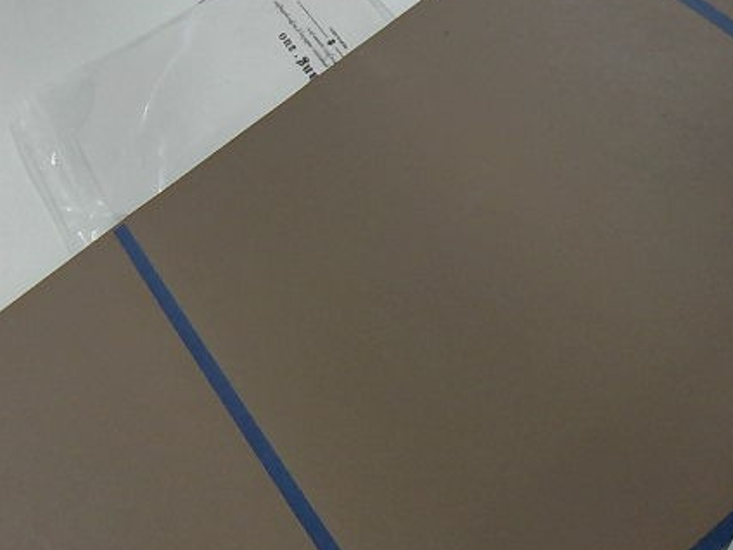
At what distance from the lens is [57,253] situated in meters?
0.72

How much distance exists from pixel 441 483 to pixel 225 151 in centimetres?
28.4

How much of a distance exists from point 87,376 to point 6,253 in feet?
0.83

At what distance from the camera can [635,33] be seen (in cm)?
53.3

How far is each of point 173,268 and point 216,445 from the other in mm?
129

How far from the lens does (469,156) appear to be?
528 millimetres

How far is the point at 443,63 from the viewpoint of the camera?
1.855ft

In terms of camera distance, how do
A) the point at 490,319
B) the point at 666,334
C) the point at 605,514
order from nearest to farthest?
the point at 605,514 < the point at 666,334 < the point at 490,319

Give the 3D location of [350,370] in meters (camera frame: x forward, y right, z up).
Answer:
(0.486, -0.010, -0.058)

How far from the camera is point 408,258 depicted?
50.7cm

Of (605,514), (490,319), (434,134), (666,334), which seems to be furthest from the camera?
(434,134)

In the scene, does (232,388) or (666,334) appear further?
(232,388)

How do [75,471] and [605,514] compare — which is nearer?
[605,514]

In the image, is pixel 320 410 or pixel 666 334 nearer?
pixel 666 334

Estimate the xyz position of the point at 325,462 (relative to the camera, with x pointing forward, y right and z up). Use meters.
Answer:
(0.466, -0.023, -0.108)

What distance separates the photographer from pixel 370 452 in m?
0.46

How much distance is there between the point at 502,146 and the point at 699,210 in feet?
0.43

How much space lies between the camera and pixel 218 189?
1.871 ft

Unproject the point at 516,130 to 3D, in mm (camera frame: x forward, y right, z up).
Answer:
(526, 99, 96)

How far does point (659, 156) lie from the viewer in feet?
1.61

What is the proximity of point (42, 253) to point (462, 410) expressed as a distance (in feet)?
1.43

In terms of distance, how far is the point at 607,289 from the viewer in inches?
18.21

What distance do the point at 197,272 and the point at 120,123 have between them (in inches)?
11.06
